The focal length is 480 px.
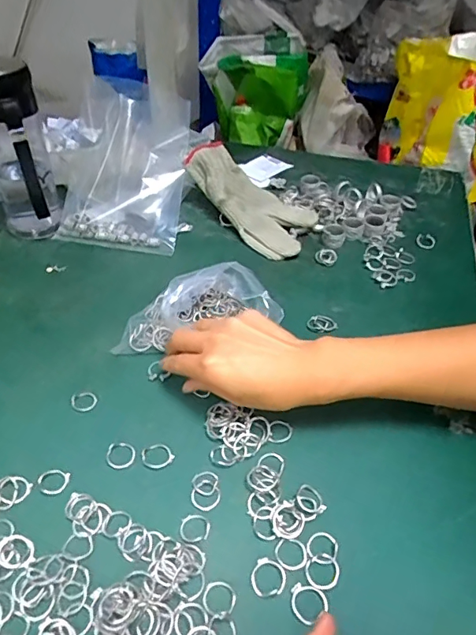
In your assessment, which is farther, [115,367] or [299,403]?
[115,367]

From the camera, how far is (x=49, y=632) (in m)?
0.277

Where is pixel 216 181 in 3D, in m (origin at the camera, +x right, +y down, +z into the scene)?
(-0.027, -0.169, 0.596)

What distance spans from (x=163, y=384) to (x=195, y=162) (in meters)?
0.313

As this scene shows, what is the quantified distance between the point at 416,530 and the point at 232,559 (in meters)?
0.134

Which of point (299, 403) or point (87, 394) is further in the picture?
point (87, 394)

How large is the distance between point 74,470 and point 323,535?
188mm

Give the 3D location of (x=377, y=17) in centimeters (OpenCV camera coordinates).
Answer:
(45.1, -96.9, 156.3)

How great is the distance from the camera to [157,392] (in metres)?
0.412

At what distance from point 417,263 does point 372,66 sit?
1242 mm

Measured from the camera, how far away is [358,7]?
1.615 metres

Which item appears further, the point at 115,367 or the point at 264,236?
the point at 264,236

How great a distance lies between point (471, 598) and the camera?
0.985 feet

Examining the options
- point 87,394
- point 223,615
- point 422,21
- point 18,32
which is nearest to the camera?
point 223,615

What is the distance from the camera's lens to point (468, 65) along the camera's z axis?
129.6 cm

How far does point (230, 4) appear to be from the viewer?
1.515 m

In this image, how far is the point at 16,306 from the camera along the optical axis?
1.609ft

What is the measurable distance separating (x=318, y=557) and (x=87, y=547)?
0.155m

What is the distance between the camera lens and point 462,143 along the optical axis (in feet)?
4.448

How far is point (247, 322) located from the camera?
1.204 feet

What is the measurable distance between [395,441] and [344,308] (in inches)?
6.24

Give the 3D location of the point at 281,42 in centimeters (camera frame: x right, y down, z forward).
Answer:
(13.9, -87.1, 153.5)

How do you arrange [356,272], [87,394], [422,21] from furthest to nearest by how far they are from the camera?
[422,21] → [356,272] → [87,394]
